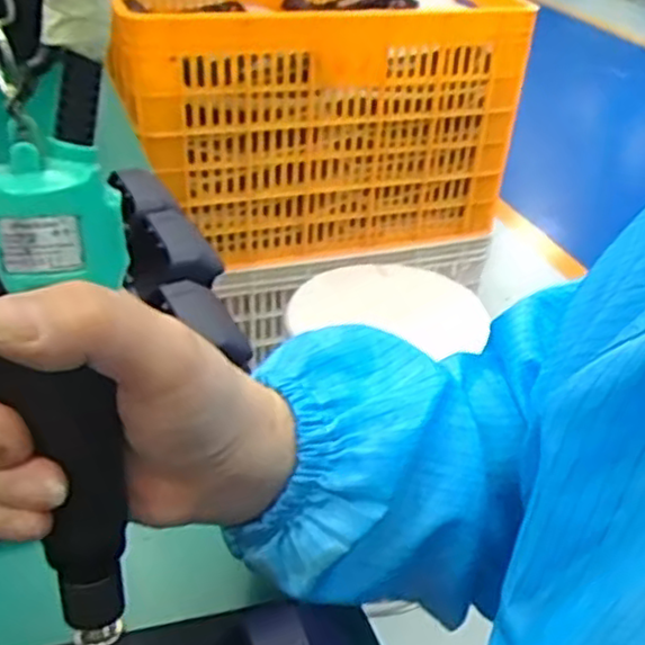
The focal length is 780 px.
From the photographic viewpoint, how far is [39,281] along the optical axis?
23.5 centimetres

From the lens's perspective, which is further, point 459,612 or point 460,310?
point 460,310

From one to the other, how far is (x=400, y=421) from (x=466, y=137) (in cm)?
108.2

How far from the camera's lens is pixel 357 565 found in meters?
0.310

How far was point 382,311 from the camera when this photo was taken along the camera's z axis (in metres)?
1.285

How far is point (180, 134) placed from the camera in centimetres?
115.6

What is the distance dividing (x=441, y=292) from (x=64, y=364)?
3.612 feet

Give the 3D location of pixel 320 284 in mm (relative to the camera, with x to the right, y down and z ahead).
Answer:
(-3, -57, 1180)

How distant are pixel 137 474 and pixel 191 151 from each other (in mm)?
953

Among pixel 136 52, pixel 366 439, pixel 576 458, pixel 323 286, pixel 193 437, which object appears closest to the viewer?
pixel 576 458

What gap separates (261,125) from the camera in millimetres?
1177

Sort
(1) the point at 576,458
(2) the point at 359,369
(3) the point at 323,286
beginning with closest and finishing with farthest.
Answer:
(1) the point at 576,458
(2) the point at 359,369
(3) the point at 323,286

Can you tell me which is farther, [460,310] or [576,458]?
[460,310]

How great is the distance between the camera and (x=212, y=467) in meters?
0.273

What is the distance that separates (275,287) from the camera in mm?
1345

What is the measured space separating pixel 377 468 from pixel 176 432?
0.083 m

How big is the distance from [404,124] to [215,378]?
1068mm

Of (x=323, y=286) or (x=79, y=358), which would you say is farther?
(x=323, y=286)

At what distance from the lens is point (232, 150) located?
119.6cm

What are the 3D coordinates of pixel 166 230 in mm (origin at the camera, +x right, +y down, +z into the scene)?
(-110, -65, 558)

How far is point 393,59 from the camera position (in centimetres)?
120.5

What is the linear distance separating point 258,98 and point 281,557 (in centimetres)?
95.4

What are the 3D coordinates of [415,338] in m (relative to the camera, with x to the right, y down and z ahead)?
(0.163, 0.028, 1.349)
